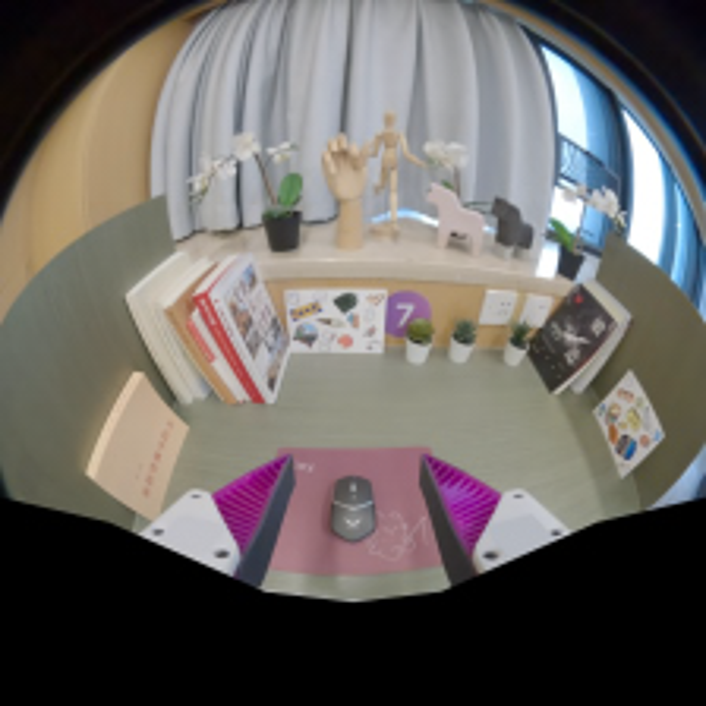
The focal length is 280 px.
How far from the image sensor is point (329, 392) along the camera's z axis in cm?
54.2

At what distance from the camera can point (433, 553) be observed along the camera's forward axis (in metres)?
0.300

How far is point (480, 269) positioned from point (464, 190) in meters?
0.362

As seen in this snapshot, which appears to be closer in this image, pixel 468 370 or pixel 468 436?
pixel 468 436

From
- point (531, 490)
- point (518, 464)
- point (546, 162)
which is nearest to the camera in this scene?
point (531, 490)

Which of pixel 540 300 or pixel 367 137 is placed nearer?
pixel 540 300

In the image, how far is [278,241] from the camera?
0.541 metres

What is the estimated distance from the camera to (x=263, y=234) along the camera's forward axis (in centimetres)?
69.0

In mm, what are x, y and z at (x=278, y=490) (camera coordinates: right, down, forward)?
(-36, 67, 118)

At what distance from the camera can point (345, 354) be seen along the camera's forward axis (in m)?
0.628

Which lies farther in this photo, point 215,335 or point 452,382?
point 452,382

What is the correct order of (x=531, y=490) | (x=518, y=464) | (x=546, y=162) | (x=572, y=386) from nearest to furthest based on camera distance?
1. (x=531, y=490)
2. (x=518, y=464)
3. (x=572, y=386)
4. (x=546, y=162)

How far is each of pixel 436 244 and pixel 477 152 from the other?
0.433 meters

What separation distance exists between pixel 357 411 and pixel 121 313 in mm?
464

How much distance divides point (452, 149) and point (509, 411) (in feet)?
2.002

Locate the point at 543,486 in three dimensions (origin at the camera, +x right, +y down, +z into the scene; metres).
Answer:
(0.340, 0.241, 0.357)

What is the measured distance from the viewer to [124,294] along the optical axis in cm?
32.9

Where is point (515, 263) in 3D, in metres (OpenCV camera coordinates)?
(0.403, -0.222, 0.577)

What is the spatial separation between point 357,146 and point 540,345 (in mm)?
629

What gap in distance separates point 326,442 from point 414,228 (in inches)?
25.10

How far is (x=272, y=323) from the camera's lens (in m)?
0.559

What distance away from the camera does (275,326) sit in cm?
57.2

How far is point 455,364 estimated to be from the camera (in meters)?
0.609
